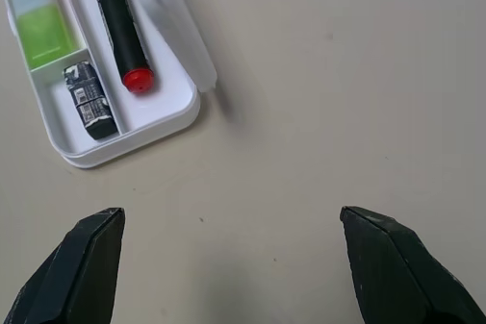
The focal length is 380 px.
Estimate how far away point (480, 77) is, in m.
0.207
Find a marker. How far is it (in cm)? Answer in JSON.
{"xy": [136, 72], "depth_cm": 21.2}
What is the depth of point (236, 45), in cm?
22.7
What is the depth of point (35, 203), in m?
0.212
